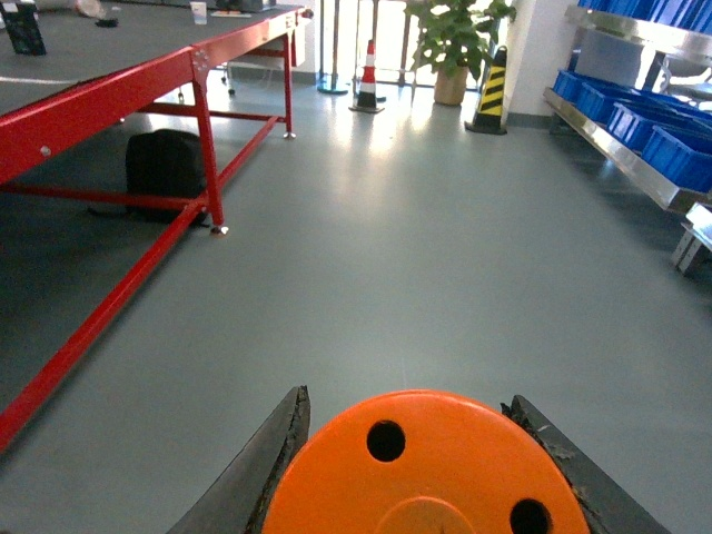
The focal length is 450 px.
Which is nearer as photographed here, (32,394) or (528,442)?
(528,442)

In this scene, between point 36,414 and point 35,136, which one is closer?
point 35,136

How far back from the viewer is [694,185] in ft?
6.793

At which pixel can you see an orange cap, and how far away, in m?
[434, 478], 0.064 m

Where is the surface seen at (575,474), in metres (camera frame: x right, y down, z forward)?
(0.033, 0.030, 0.067)

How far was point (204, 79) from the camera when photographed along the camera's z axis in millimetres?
1717

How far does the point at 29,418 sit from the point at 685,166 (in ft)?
8.676

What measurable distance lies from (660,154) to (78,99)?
2.456m

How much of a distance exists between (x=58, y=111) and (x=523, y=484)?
1.245m

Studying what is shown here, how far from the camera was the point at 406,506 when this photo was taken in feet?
0.204

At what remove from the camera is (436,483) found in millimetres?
63

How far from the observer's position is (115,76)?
120.9 centimetres

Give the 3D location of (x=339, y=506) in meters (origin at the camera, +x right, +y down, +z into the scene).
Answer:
(-0.003, 0.032, 0.062)

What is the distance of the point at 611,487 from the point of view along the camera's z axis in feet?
0.229

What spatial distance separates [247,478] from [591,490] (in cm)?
5.2

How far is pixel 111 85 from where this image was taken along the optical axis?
1.177 meters

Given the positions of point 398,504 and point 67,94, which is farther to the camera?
point 67,94

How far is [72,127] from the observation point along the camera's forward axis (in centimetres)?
105.1
